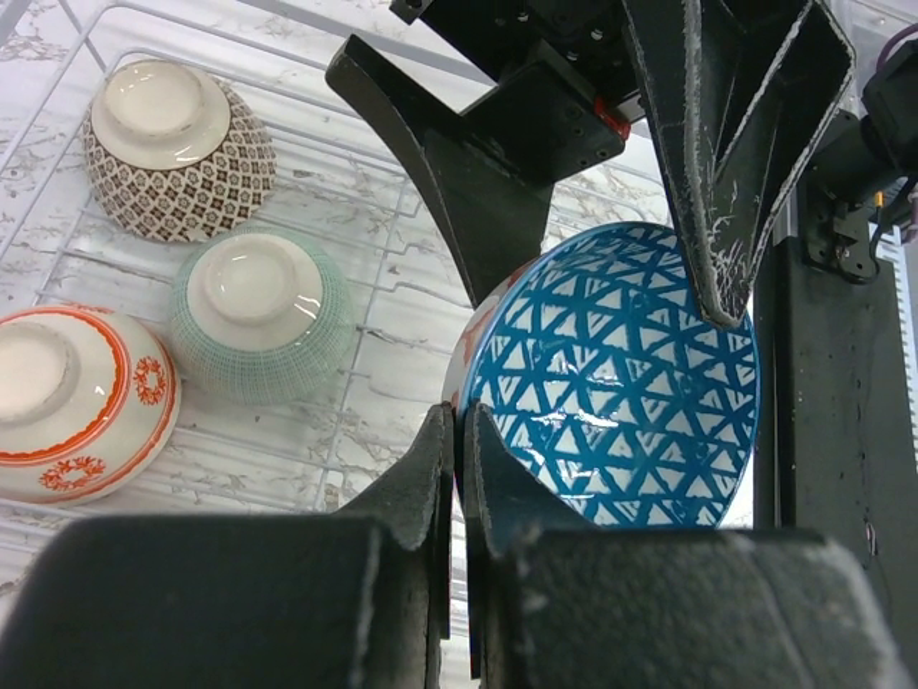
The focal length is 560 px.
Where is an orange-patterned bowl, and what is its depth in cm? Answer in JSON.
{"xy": [91, 388], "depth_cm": 27.4}
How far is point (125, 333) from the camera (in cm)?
30.0
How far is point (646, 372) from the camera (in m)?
0.213
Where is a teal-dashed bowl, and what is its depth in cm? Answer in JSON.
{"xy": [231, 319], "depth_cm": 29.4}
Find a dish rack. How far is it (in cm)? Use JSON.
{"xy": [301, 458], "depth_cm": 35.0}
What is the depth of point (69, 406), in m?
0.268
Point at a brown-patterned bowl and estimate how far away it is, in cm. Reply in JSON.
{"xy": [180, 154], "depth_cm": 31.7}
